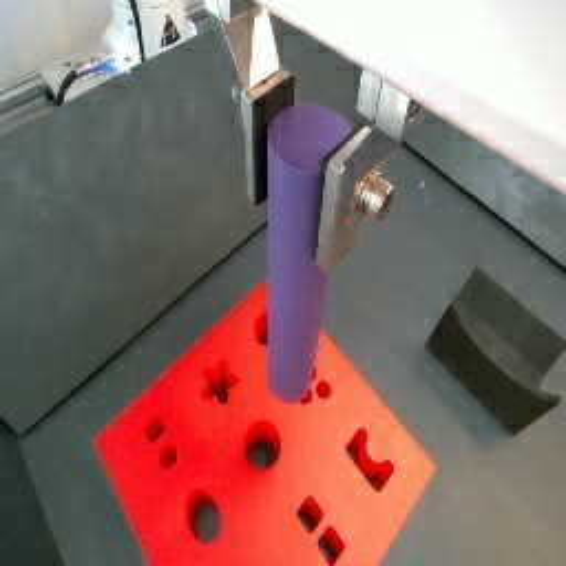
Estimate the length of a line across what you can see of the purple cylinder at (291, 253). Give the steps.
Real size: about 14.9 cm
Opposite edges: (273, 390), (312, 105)
Size in pixels = sqrt((312 - 273)^2 + (390 - 105)^2) = 288 px
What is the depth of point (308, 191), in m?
0.131
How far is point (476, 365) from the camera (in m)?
0.387
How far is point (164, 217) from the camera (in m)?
0.429
